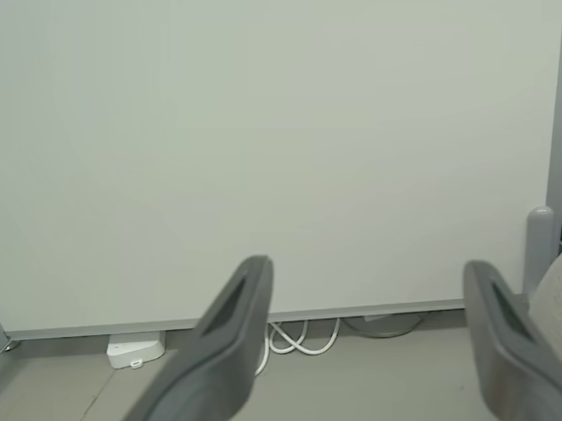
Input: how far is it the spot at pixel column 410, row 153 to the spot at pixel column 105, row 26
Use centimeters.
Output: Approximately 42.1cm.
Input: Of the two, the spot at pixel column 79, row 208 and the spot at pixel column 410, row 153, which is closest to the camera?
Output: That would be the spot at pixel column 410, row 153.
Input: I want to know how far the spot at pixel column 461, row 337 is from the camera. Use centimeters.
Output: 78.5cm from the camera.
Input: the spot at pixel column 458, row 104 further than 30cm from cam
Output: Yep
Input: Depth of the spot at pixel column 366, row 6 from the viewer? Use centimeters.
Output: Around 59.3cm.
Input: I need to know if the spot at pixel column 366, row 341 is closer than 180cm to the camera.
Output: Yep
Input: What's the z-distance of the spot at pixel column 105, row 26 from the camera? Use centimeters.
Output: Somewhere near 65.9cm.
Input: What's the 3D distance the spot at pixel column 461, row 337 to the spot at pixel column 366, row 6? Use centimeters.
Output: 54.8cm or so.
